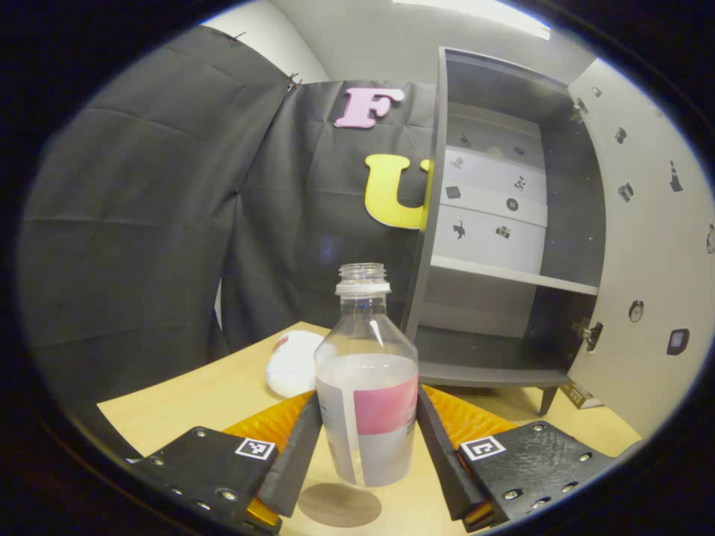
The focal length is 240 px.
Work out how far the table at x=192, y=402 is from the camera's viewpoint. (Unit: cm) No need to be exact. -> 30
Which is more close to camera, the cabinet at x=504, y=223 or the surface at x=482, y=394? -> surface at x=482, y=394
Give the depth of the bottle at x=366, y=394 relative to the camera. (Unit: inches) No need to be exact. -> 4
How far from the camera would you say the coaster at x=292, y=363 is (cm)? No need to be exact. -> 42
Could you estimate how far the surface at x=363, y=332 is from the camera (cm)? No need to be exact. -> 11
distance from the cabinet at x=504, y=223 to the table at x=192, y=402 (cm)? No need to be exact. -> 92
